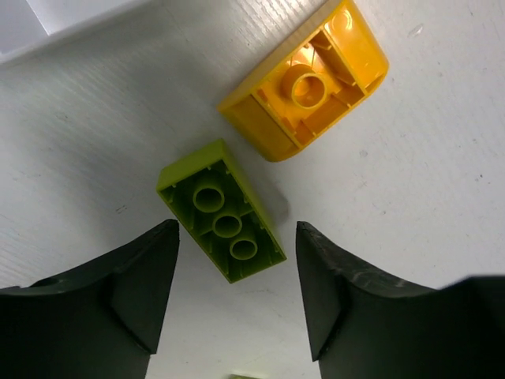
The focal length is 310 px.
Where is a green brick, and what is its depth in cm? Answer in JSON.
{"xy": [206, 189], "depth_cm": 13.6}
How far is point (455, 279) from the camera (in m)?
0.206
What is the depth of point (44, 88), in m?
0.121
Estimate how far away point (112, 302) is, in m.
0.078
